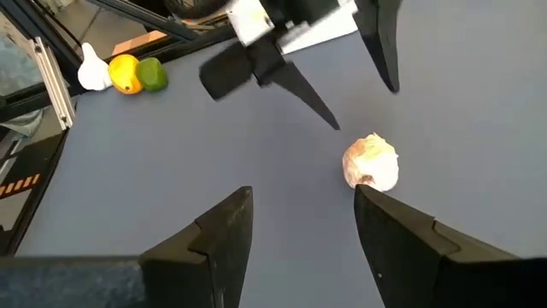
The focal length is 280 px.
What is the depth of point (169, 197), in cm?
29.1
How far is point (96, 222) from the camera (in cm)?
29.6
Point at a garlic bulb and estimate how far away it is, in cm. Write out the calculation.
Location: (369, 161)
Edges: (343, 162), (397, 162)
Span in the image = 397 - 343 = 54 px
Physical span ≈ 4.0 cm
Depth = focal length · physical span / span in the image = 280 · 4.0 / 54 = 20.7 cm
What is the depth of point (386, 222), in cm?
8.0
